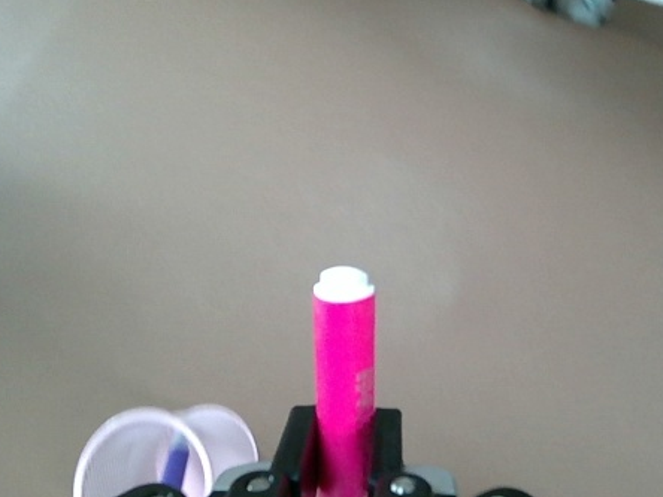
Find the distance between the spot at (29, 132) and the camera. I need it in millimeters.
Roughly 554 mm
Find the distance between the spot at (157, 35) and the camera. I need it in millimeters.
Roughly 546 mm
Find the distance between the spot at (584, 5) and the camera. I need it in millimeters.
Roughly 461 mm
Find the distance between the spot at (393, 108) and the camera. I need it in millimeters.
Roughly 482 mm
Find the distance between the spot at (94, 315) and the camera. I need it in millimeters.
Roughly 504 mm
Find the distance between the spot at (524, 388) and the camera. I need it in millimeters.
Roughly 418 mm
